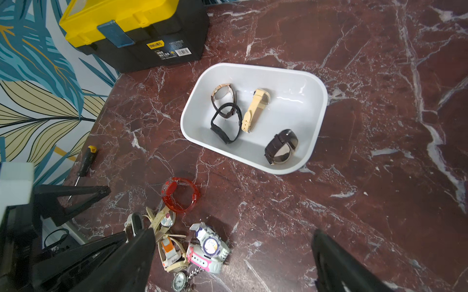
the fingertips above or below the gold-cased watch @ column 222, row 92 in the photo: below
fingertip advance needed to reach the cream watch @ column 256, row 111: 26.2 centimetres
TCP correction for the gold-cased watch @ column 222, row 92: 1.8 centimetres to the left / 1.8 centimetres up
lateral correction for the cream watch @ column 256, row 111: right
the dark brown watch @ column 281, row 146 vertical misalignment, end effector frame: 2.9 centimetres down
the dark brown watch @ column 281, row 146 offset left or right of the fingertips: 7.7 centimetres to the right
